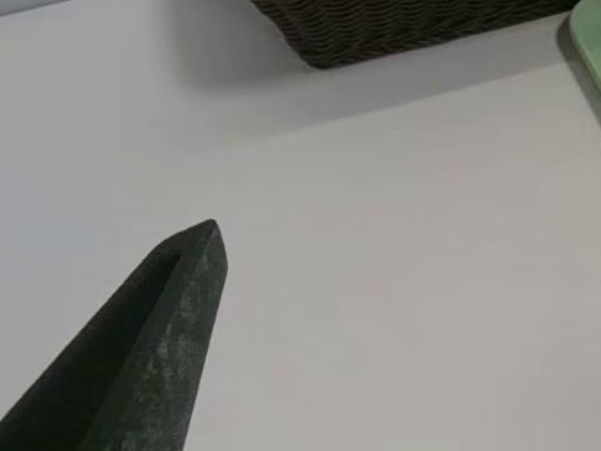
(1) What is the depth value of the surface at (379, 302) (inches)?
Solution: ~16.5 in.
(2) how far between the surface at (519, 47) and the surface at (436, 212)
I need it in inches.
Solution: ~5.8 in.
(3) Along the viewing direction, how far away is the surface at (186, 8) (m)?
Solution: ~0.633 m.
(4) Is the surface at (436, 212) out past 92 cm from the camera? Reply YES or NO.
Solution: NO.
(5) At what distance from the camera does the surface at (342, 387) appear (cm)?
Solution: ~39.3 cm.
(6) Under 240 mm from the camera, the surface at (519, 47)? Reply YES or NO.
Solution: NO.
